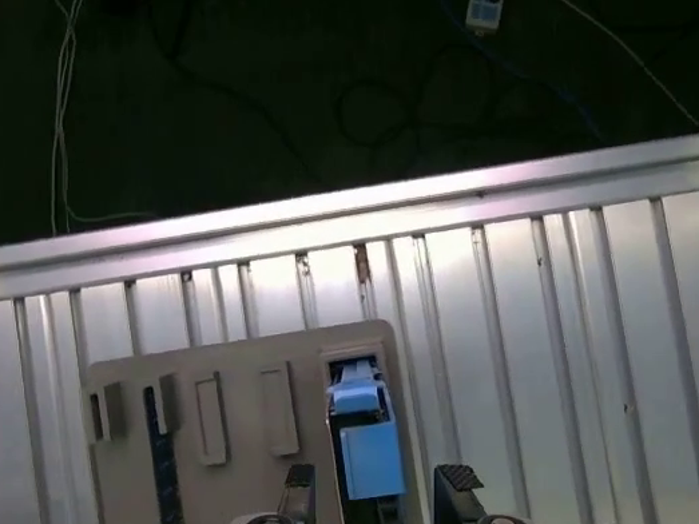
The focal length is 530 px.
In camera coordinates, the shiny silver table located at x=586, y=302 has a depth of 35.3 cm.
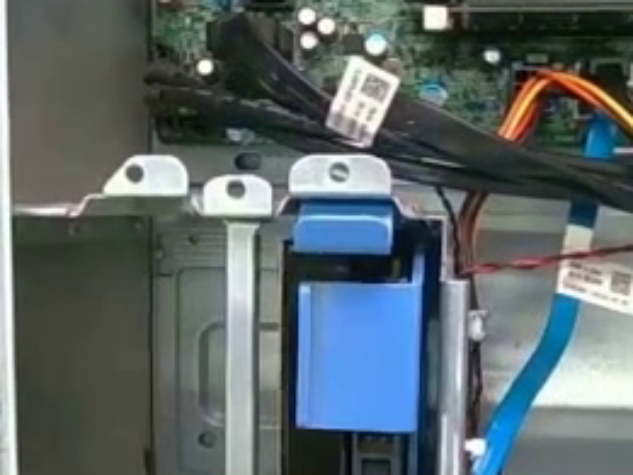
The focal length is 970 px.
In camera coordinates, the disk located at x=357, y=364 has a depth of 16.8 cm.
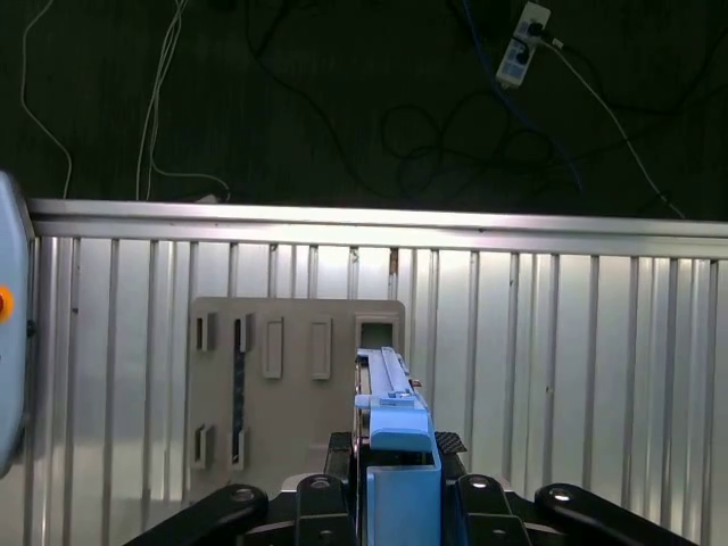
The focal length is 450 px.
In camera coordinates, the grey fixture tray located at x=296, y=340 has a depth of 43.7 cm.
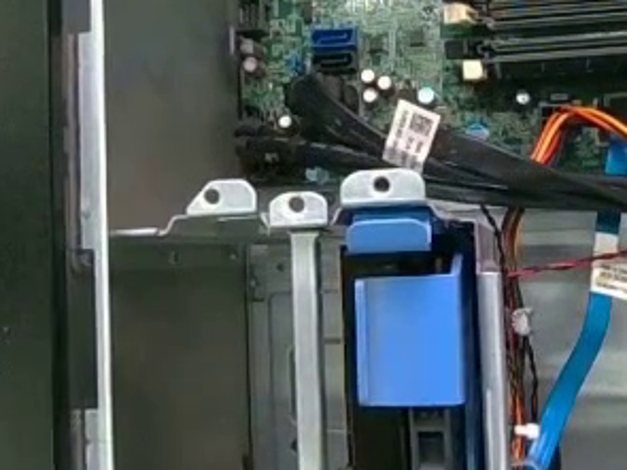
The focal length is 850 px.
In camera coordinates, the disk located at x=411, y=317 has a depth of 17.1 cm.
